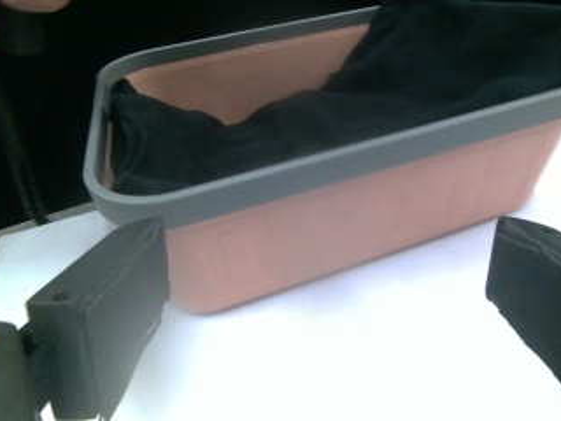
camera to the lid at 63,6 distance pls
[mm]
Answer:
Not in frame.
Find the basket. Give the pixel, then the depth in mm.
Answer:
362,211, 190 millimetres
camera to the cloth at 449,60 distance pls
[mm]
Answer:
263
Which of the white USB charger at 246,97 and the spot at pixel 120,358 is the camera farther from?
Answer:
Not found.
